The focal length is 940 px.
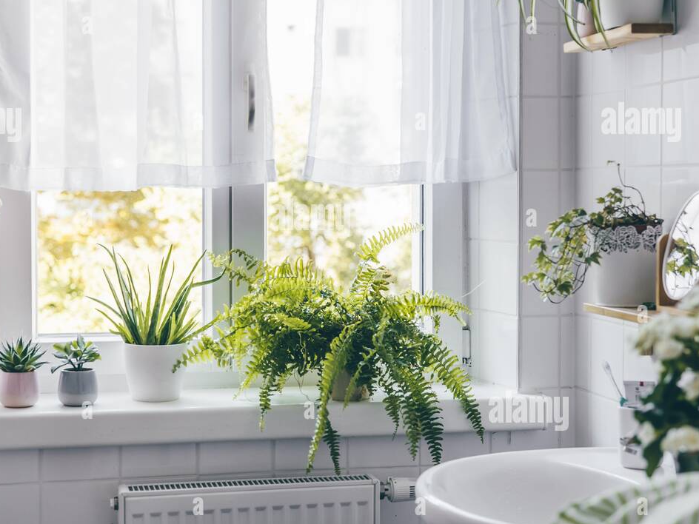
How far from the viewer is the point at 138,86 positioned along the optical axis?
6.50 feet

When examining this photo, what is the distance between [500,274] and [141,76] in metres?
0.93

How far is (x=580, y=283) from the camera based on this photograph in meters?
1.98

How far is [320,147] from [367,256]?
0.89 ft

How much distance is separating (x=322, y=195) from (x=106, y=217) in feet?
1.66

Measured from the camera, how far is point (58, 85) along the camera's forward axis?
6.37 feet

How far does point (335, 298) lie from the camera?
78.0 inches

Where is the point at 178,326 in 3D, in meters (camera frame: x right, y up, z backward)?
(-0.37, -0.14, -2.00)

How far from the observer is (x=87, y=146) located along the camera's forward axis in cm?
195

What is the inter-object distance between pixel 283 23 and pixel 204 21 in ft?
0.64

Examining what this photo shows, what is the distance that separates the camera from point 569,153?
218cm

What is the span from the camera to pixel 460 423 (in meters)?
2.07

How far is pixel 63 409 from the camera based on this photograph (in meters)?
1.92

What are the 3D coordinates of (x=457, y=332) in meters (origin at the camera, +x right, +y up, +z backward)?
(0.26, -0.17, -2.30)

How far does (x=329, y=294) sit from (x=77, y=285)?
587 millimetres

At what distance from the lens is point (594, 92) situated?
2.09 m

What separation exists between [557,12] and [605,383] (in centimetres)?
84

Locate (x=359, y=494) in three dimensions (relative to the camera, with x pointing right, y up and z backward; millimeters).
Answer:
(20, -477, -1930)
